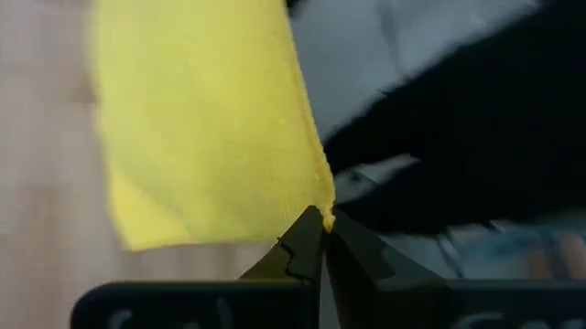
(1) I'm checking: the spot at pixel (5, 238) further than 40 centimetres from the camera? True or false?
Solution: false
(2) Let me know the depth of the spot at pixel (92, 43). Tell me briefly.
Solution: I'd say 34.4 centimetres.
(3) Which is farther from the spot the photo was taken from, the spot at pixel (425, 273) or the spot at pixel (55, 17)? Tell me briefly.
Solution: I think the spot at pixel (55, 17).
(4) Is the spot at pixel (134, 314) more in the foreground than the spot at pixel (339, 240)? True or false?
Solution: true
(5) does the camera sit more than 50 centimetres from the spot at pixel (86, 85)
True or false?
Solution: false
(6) Estimate, in the real 3D scene, the distance from the spot at pixel (5, 238) to the spot at pixel (134, 314). Tell me briefly.
Solution: Around 32.7 centimetres, point to point.
